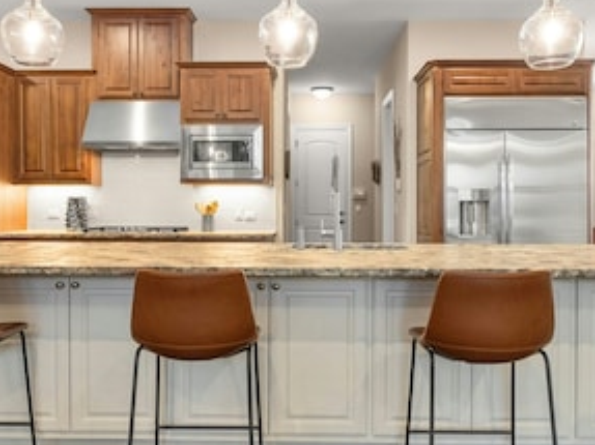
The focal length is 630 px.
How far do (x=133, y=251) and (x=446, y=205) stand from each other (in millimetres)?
3234

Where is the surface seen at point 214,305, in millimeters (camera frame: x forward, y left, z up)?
(2246, 297, -296)

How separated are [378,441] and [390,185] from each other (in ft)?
17.1

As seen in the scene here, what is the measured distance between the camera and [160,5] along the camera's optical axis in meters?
5.50

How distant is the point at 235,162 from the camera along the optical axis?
220 inches

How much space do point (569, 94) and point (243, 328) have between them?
4.37m

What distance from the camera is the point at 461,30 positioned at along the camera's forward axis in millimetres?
5963

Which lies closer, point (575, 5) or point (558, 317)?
point (558, 317)

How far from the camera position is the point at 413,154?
6114 mm

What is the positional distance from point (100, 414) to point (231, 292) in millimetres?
1024

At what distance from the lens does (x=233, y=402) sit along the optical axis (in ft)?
9.02

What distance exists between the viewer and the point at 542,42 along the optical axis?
3.03 metres

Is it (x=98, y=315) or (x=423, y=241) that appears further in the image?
(x=423, y=241)

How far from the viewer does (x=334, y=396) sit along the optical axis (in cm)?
274

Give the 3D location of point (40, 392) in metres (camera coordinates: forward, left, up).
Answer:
(2.80, 1.15, -0.76)

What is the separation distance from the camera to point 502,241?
5.48 m

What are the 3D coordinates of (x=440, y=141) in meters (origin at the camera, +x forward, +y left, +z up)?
(5.50, -1.25, 0.71)

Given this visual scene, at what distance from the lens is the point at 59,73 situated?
18.7 feet

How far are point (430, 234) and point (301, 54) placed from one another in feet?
9.91

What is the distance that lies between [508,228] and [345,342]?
10.7 ft
